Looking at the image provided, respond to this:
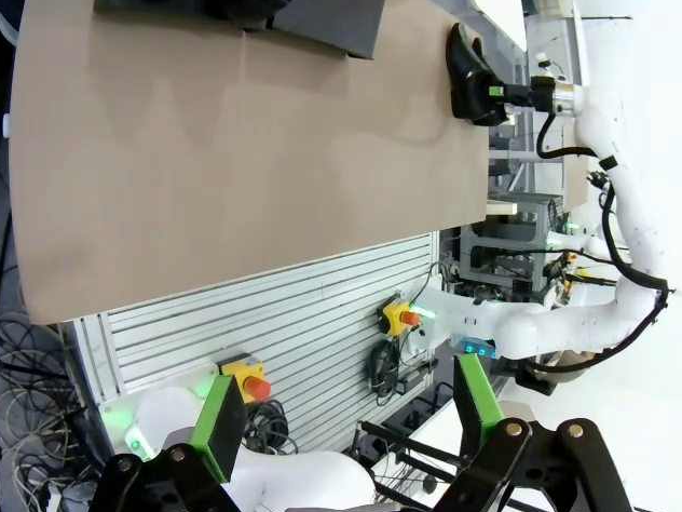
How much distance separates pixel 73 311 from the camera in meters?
0.382

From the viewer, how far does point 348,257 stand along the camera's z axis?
0.939 metres

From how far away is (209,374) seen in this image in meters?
0.691

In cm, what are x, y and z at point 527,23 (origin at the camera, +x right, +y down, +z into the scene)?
(201.9, -254.0, 341.6)

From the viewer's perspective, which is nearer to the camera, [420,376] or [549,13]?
[420,376]

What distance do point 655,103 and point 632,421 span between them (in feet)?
10.284

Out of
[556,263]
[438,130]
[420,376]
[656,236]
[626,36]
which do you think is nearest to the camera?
[656,236]

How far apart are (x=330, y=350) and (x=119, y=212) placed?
25.29 inches

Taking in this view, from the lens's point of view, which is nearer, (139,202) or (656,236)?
(139,202)

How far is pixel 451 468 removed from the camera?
4.444 ft

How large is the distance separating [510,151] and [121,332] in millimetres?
2618

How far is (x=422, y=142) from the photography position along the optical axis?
866 millimetres

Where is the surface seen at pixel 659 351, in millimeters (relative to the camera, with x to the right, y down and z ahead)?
(3372, 995, 3083)

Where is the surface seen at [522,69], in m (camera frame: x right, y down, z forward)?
(1.985, -2.045, 3.656)

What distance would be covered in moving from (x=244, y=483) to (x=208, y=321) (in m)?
0.322

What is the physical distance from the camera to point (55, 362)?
3.478ft

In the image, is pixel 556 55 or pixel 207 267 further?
pixel 556 55

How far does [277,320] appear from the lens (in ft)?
2.633

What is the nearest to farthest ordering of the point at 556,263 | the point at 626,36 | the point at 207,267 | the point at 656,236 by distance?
the point at 207,267, the point at 656,236, the point at 556,263, the point at 626,36

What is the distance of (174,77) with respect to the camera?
43.2 centimetres

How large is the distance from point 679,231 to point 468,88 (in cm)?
349.4

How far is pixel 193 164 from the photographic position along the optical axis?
0.477 m

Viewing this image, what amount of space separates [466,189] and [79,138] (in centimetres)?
95.8
